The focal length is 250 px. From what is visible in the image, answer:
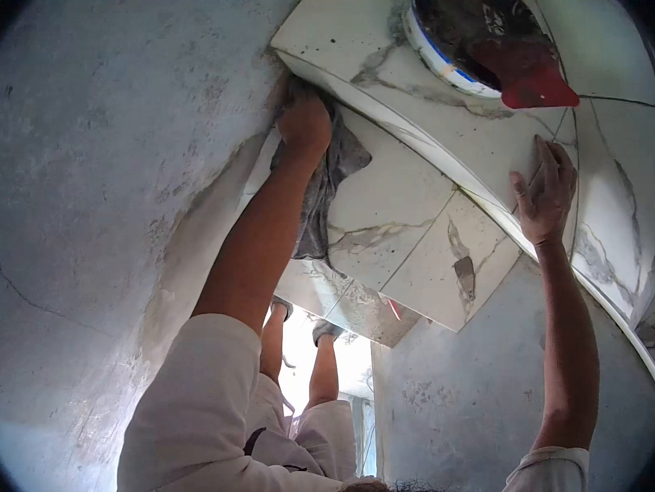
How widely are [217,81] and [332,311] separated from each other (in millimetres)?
786

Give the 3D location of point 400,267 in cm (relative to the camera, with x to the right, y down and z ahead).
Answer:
(16.2, 4.7, 54.3)

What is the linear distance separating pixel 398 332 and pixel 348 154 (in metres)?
0.696

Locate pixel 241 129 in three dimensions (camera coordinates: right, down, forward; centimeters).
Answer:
(-12.2, -16.6, 31.9)

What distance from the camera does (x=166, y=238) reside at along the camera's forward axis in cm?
25.4

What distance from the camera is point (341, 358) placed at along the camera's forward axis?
2.647 m

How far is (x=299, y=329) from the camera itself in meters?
2.258

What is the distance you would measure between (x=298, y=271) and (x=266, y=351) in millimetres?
301

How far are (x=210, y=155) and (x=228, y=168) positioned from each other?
7.8 cm

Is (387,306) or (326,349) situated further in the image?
(326,349)

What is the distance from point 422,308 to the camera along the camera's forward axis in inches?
23.14

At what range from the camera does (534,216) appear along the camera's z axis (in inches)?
9.65

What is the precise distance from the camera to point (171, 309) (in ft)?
1.210

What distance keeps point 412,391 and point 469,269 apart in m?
0.431

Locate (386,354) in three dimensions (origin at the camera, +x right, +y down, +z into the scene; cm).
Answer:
(24.1, 44.0, 94.4)

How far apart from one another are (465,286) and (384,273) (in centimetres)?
21.6

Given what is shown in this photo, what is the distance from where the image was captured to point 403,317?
2.751 ft

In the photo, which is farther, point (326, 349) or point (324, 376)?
point (326, 349)

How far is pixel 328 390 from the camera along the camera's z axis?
802 millimetres

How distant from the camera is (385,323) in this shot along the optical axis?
2.808ft
